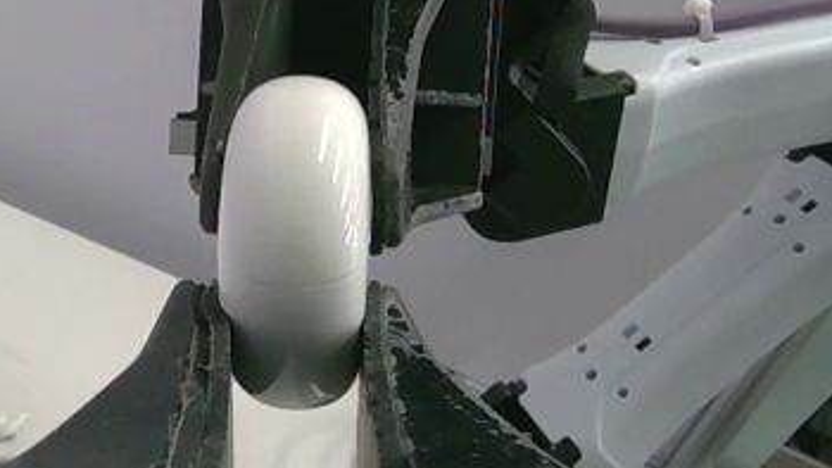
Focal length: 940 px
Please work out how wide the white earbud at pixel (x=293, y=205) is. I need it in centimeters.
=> 2.0 cm.
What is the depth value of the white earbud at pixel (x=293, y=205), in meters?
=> 0.120 m.
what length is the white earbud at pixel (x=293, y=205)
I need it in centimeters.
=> 4.6 cm.
